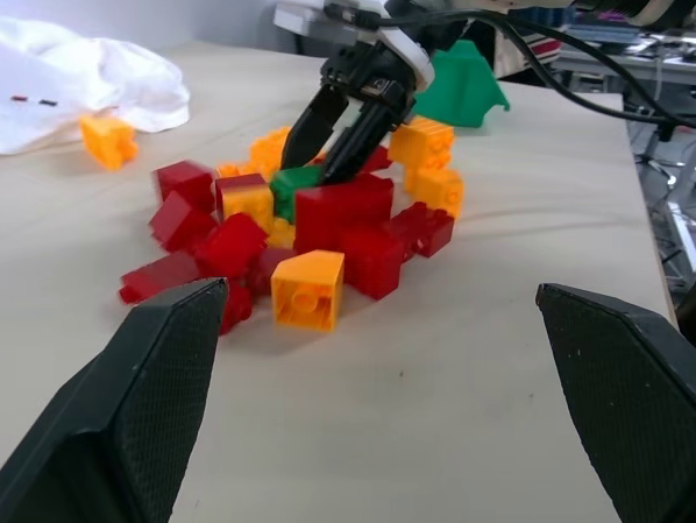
In camera coordinates, the surface at (624,156) has a depth of 49 cm.
The straight-line distance between the surface at (570,224) and the surface at (559,317) is 29 cm.
The picture puts the surface at (315,302) at a depth of 23 cm.
The depth of the surface at (235,223) is 24 cm.
Measured in 3D, the distance from the surface at (235,223) to the surface at (591,416) is 20 cm.
Relative to the camera, the surface at (570,224) sits at a depth of 35 cm.
